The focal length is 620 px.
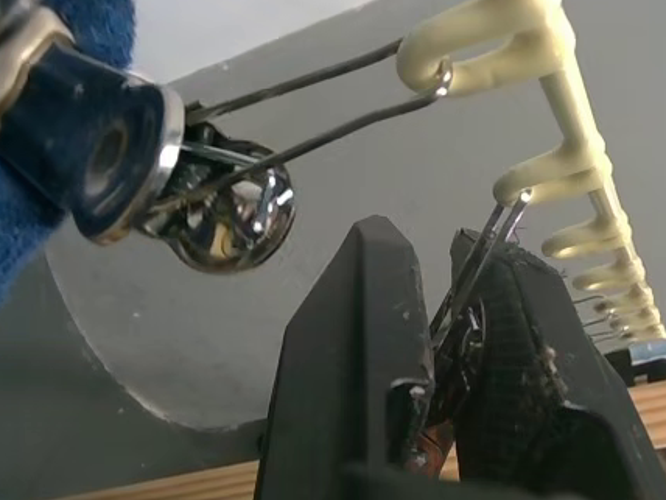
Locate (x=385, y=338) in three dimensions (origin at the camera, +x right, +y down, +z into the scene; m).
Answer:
(0.006, 0.010, 0.066)

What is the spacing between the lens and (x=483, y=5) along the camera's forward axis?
0.09m

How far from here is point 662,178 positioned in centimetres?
58.3

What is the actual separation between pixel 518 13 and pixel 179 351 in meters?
0.80

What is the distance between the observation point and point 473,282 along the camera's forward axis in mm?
84

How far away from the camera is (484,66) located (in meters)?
0.10

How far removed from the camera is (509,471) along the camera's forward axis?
6.8cm

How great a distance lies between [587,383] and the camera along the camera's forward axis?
6.6 cm

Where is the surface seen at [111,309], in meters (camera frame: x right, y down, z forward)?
(-0.294, 0.078, 0.842)

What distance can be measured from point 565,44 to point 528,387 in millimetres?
55

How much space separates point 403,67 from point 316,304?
0.04m

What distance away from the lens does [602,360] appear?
0.07 metres

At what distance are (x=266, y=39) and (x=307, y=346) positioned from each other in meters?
0.75

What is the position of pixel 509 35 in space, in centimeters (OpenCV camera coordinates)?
(2.7, -3.3, 9.1)

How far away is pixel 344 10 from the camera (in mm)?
725

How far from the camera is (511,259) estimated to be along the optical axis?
0.272 feet
